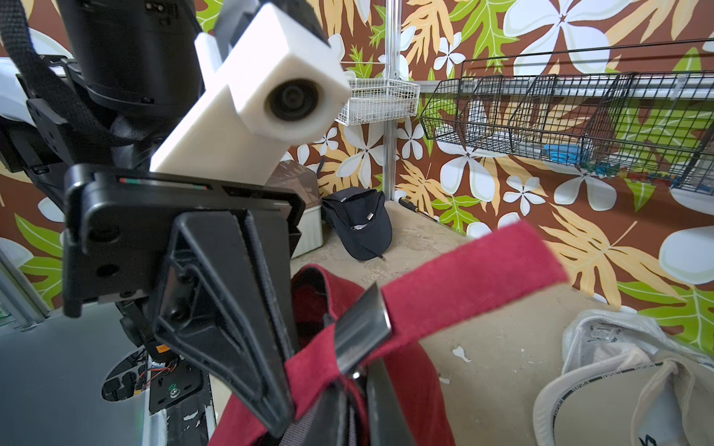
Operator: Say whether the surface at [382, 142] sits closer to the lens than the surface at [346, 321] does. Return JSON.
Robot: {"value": false}
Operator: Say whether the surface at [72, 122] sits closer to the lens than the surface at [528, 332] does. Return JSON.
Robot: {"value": true}
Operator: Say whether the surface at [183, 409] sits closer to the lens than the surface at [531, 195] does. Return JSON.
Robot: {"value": true}
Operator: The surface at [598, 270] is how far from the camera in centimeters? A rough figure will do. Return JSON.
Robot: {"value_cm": 55}
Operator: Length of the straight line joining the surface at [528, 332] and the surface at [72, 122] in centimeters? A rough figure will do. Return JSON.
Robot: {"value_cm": 65}
